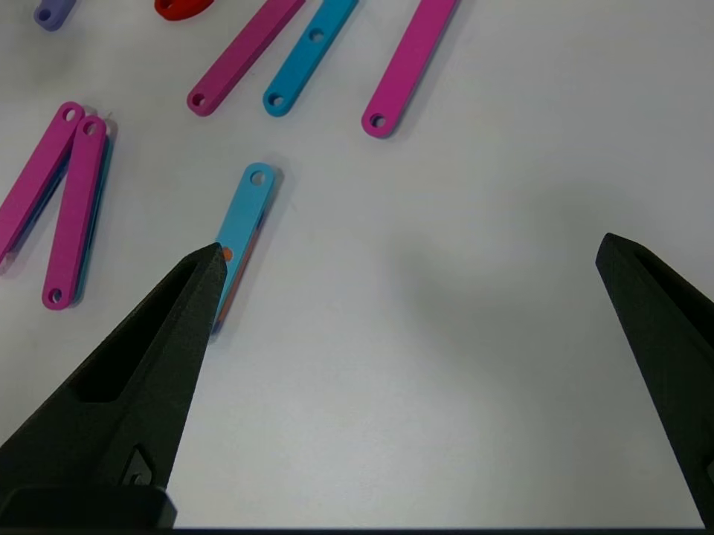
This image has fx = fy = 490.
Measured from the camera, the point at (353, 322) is 28.1 centimeters away.
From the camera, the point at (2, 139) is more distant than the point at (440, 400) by 8.7 centimeters.
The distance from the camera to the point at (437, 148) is 29.2 centimeters.
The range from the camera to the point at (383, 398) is 27.0 centimeters.
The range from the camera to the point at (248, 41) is 32.0 centimeters.
